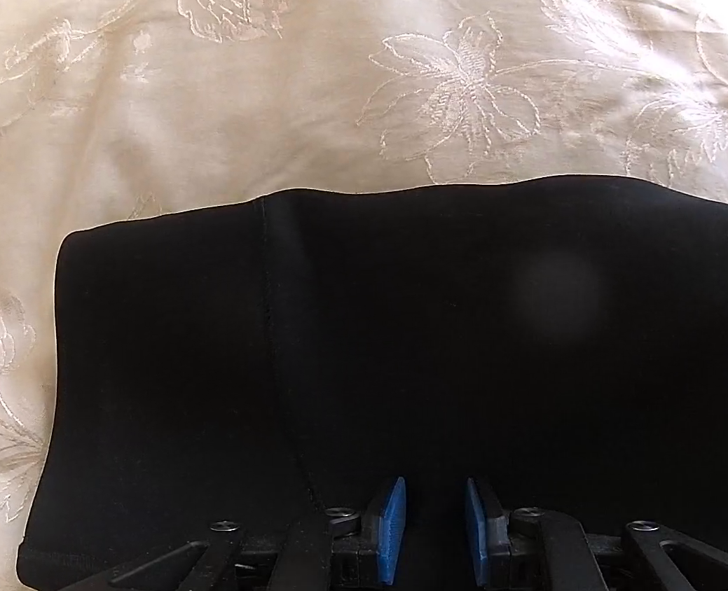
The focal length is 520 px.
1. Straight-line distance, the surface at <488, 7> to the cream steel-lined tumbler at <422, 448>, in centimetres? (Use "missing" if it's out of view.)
missing
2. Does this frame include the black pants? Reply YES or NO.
YES
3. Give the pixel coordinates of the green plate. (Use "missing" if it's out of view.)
missing
